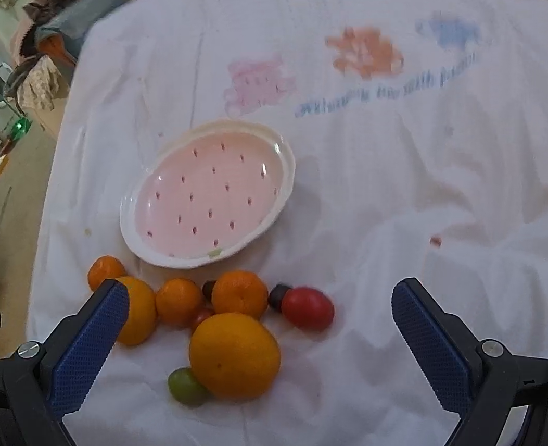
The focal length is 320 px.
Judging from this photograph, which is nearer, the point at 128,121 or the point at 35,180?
the point at 128,121

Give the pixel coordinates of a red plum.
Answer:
[308, 307]

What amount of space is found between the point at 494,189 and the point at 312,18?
44.8 cm

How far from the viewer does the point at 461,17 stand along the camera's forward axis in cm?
39.4

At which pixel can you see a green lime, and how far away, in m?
[186, 386], 0.207 m

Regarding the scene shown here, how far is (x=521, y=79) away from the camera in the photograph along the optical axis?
28.6cm

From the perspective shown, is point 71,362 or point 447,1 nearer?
point 71,362

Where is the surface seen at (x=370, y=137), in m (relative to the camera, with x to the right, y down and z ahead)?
(0.103, -0.088, 0.322)

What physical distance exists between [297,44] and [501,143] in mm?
353

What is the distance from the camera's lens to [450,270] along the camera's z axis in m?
0.217

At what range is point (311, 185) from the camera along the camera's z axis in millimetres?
310

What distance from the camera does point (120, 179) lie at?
0.386 metres

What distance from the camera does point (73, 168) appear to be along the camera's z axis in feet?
1.347

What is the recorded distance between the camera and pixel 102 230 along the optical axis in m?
0.340

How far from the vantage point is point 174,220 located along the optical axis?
34.0 cm

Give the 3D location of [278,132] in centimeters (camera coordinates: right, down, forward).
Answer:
(0.5, -9.9, 34.4)

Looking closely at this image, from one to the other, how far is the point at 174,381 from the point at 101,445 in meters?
0.111

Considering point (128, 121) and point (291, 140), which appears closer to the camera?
point (291, 140)

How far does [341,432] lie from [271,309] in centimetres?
11.3
